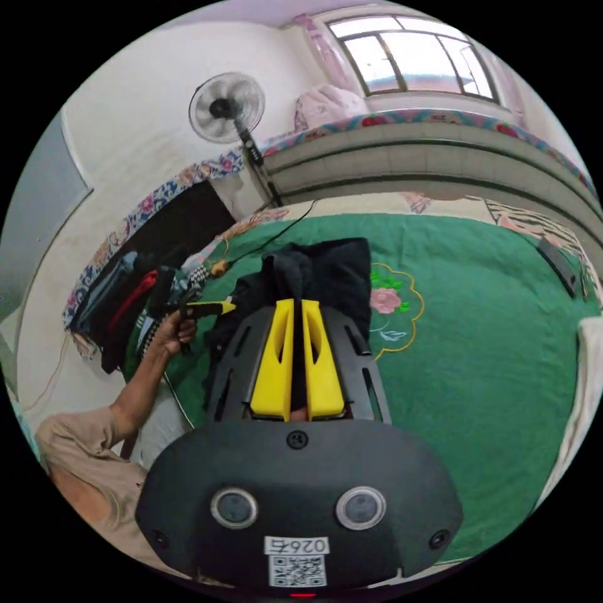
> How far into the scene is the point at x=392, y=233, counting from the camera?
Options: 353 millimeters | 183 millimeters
353 millimeters
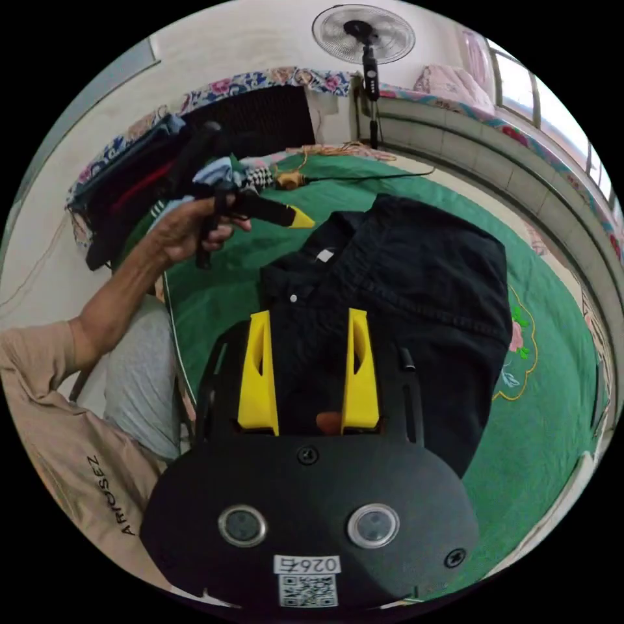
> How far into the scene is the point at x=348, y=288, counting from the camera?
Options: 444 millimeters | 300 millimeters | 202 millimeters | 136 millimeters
202 millimeters
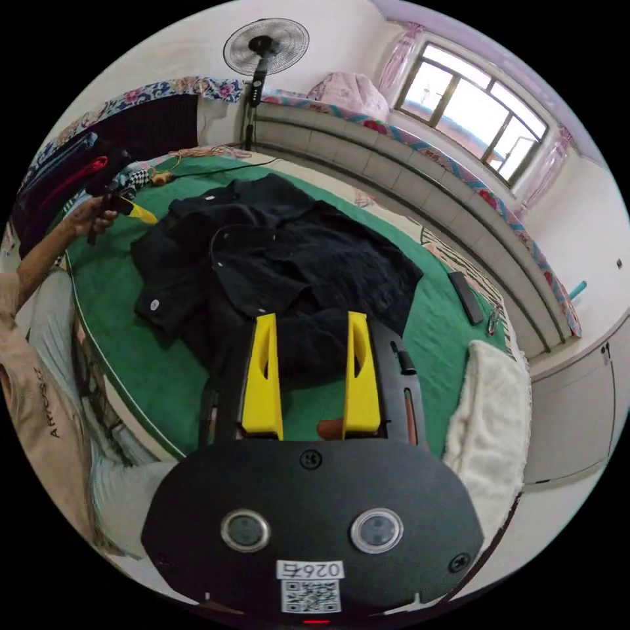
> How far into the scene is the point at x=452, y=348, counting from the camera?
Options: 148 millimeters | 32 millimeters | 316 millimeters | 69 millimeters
316 millimeters
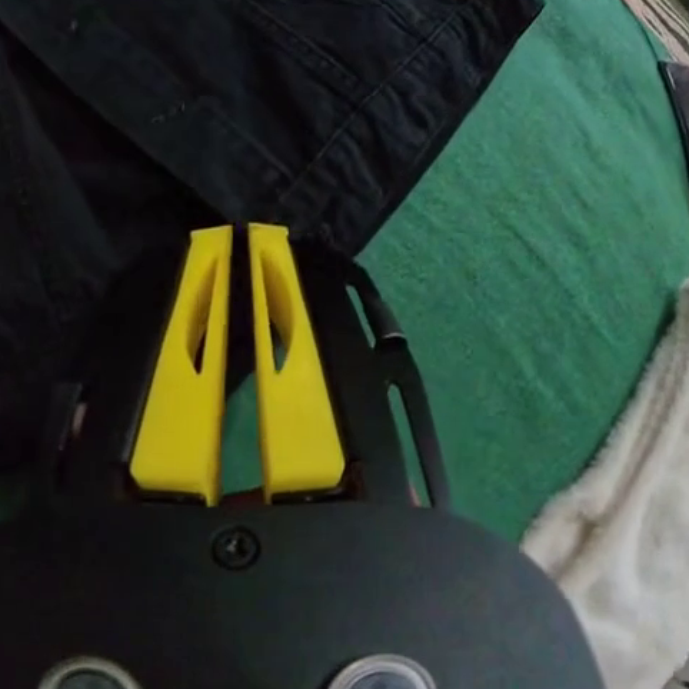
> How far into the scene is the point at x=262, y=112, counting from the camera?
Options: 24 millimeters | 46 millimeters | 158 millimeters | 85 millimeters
158 millimeters
